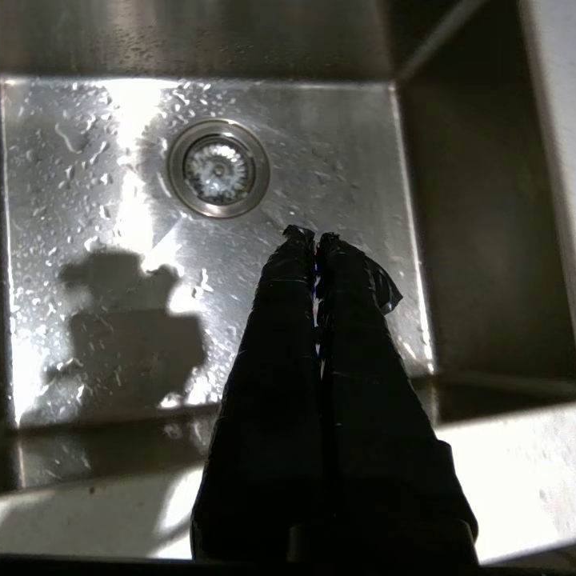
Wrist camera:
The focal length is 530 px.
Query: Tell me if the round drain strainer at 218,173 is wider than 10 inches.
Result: no
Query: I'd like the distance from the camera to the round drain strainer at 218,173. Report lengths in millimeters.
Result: 582
